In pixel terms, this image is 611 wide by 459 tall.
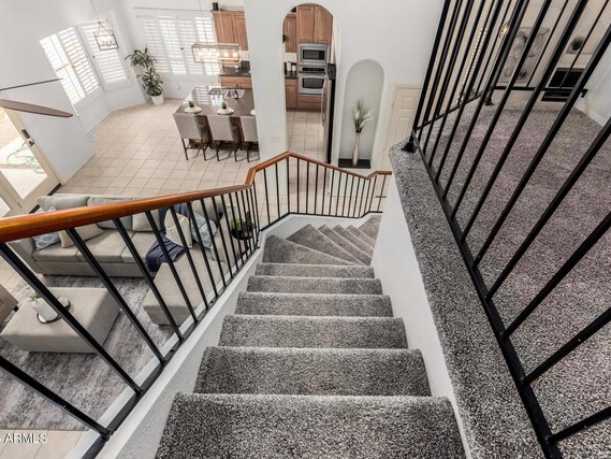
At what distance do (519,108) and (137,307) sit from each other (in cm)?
406

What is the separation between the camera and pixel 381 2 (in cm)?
362

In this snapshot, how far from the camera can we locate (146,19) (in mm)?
7762

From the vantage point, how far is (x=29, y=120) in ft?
16.2

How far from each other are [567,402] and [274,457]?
0.86 metres

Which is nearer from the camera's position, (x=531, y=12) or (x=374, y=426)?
(x=374, y=426)

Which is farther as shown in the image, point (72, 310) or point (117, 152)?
point (117, 152)

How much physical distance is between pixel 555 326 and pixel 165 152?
703cm

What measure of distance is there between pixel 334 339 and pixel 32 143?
19.3 ft

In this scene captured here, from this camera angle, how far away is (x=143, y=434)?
3.37 ft

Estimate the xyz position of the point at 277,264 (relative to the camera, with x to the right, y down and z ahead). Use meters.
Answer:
(-0.25, 0.33, 2.89)

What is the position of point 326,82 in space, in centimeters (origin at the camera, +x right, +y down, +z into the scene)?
(33, -221, 468)

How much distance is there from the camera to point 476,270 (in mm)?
1038

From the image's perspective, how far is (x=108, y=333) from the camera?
125 inches

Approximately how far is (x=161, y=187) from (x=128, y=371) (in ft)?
11.7

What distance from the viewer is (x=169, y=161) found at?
6.34m

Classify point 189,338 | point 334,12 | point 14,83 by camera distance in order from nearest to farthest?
point 189,338 → point 334,12 → point 14,83

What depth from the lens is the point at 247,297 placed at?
2.10 metres

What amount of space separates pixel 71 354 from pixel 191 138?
440 cm

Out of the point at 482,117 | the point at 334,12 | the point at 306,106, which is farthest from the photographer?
the point at 306,106

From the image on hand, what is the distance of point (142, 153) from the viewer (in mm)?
6583

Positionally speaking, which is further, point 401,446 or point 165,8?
point 165,8

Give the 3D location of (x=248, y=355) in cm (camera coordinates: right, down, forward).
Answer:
(-26, 59, 147)
